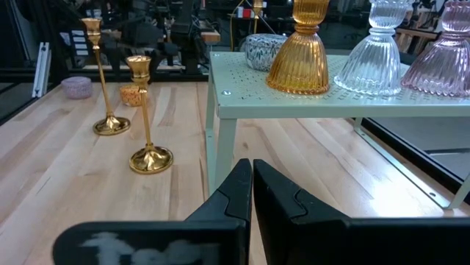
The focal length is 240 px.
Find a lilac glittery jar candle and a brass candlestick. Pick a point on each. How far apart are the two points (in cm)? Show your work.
Lilac glittery jar candle: at (76, 85), depth ≈ 55.5 cm
Brass candlestick: at (111, 125), depth ≈ 44.7 cm
Offset in the image plane ≈ 17.2 cm
Depth offset = 55.5 − 44.7 = 10.8 cm
Straight-line distance = √(offset in the image plane² + depth offset²) = √(17.2² + 10.8²) = 20.3 cm
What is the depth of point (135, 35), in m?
0.485
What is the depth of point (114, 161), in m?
0.370
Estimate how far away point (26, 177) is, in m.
0.328
